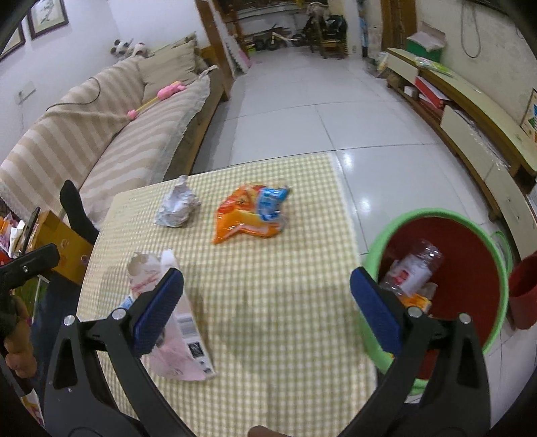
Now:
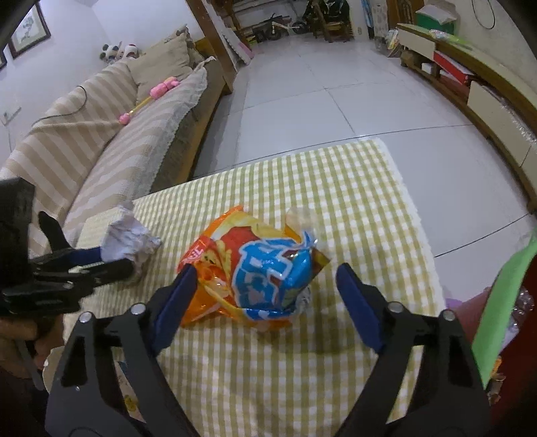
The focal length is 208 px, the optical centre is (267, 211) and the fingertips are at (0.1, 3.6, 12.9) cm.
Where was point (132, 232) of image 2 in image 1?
[186, 193]
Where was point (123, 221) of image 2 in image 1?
[180, 186]
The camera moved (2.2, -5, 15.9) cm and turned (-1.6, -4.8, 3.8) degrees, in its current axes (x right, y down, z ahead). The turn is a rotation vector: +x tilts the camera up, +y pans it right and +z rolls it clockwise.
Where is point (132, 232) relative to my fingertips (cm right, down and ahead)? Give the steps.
Match in image 1: (186, 193)
Lens distortion: too large to triangulate
Depth by eye ≈ 16.3 cm
Right of the camera ≈ -12.6 cm
Down from the camera ≈ 2.0 cm
From the fingertips = (right, down, depth) - fingertips = (-12.6, 2.0, 16.3) - (0.1, 3.6, 12.9) = (-12.7, -1.6, 3.4) cm
Is that point where the fingertips would close? no
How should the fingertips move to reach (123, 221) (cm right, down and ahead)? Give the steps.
Match in image 1: (180, 186)
Lens distortion: too large to triangulate
Depth by eye ≈ 15.6 cm
Right of the camera ≈ -13.2 cm
Down from the camera ≈ 1.0 cm
From the fingertips = (right, down, depth) - fingertips = (-13.2, 1.0, 15.6) - (0.1, 3.6, 12.9) = (-13.3, -2.6, 2.7) cm
Is that point where the fingertips would close? no
